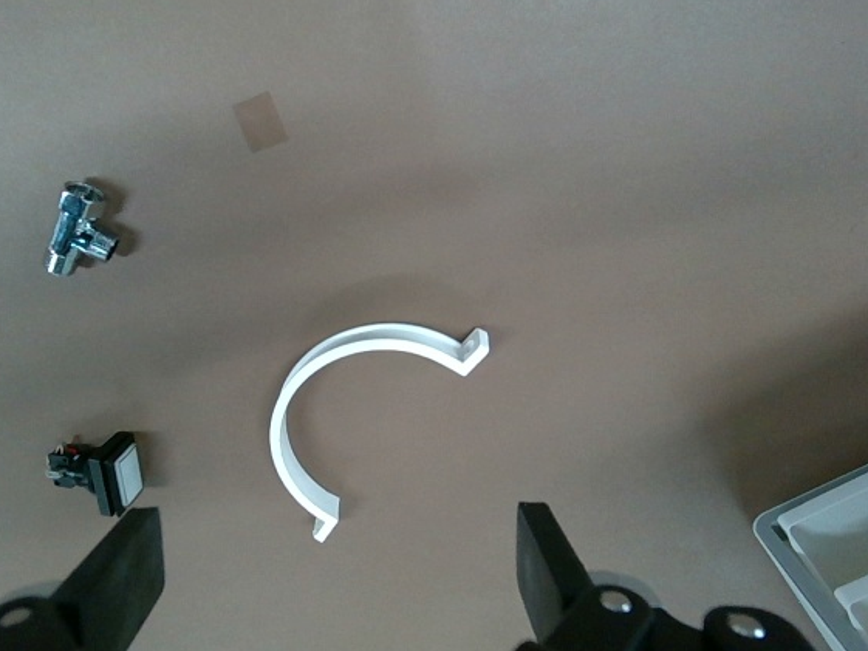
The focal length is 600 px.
Relative to the jaws and in their own frame, the metal fitting is 17 cm to the left, 8 cm up and 20 cm forward.
The picture puts the small black switch at a depth of 41 cm.
With respect to the gripper tips, the lateral displacement of the small black switch is 18 cm to the left.
